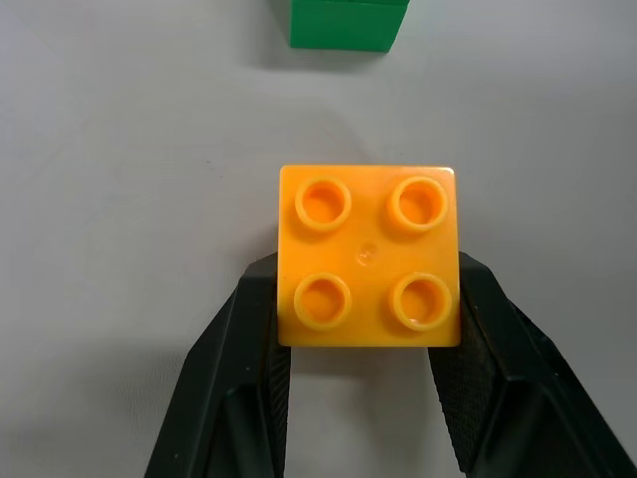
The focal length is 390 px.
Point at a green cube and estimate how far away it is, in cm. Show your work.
Position in the image: (321, 24)
Opposite edges: (290, 25), (399, 25)
Apparent size = 399 − 290 = 109 px
Actual size ≈ 2.9 cm
Depth = focal length × actual size / apparent size = 390 × 2.9 / 109 = 10.4 cm
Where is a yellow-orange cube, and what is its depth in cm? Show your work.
Position in the image: (368, 273)
Opposite edges: (278, 255), (457, 256)
Apparent size = √((457 − 278)² + (256 − 255)²) = 179 px
Actual size ≈ 3.3 cm
Depth = focal length × actual size / apparent size = 390 × 3.3 / 179 = 7.2 cm
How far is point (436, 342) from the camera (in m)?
0.072
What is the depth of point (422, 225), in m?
0.071
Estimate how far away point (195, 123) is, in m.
0.108
